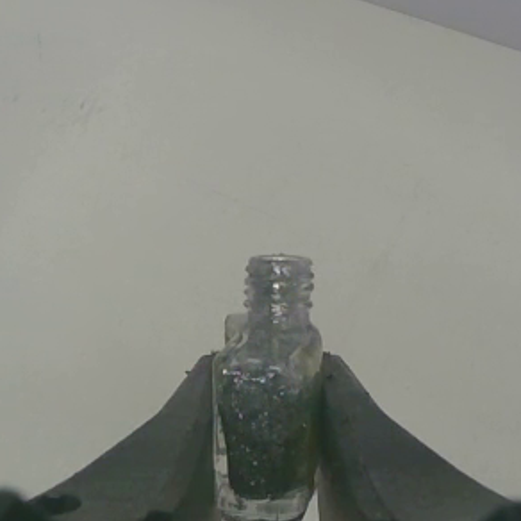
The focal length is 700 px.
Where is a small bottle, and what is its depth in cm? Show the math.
Position in the image: (266, 368)
Opposite edges: (215, 391), (320, 391)
Apparent size = 320 − 215 = 105 px
Physical size ≈ 1.8 cm
Distance = focal length × physical size ÷ apparent size = 700 × 1.8 ÷ 105 = 12.0 cm
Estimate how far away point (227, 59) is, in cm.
67.7
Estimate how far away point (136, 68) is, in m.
0.682
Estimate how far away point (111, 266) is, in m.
0.592
